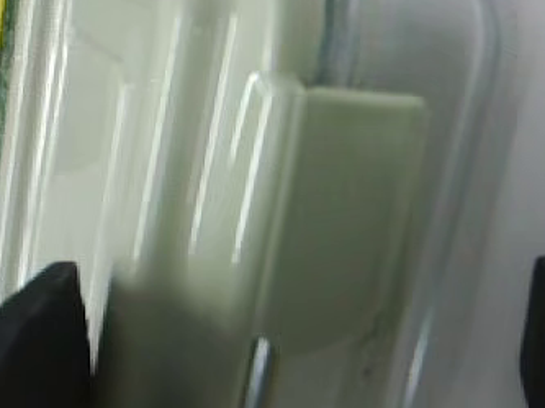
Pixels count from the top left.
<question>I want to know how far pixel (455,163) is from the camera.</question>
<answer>About 13.7 cm.</answer>
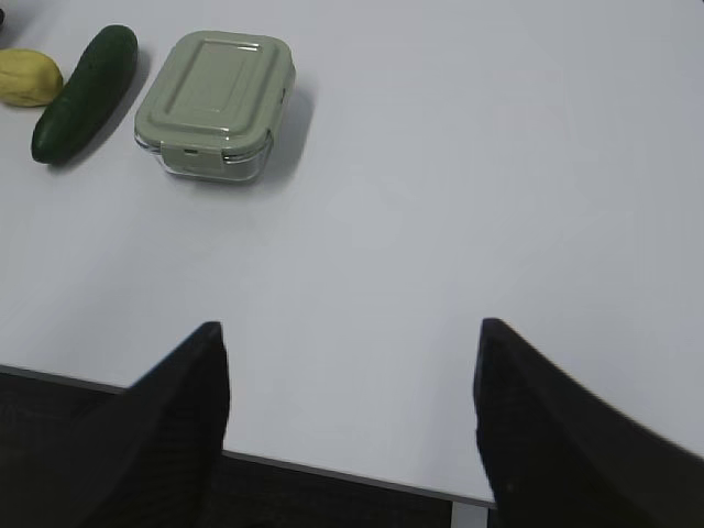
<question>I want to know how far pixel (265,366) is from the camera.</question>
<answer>About 35.2 cm.</answer>
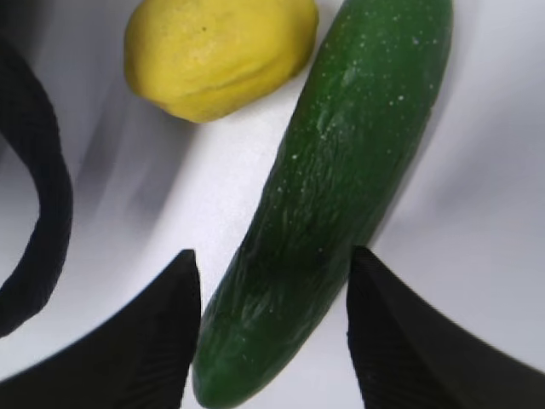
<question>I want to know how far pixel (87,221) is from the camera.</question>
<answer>About 20.2 cm.</answer>
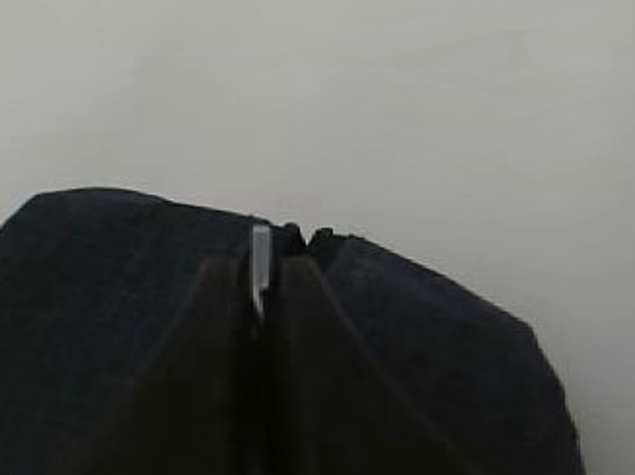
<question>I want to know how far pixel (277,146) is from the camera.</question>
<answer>About 35.8 cm.</answer>
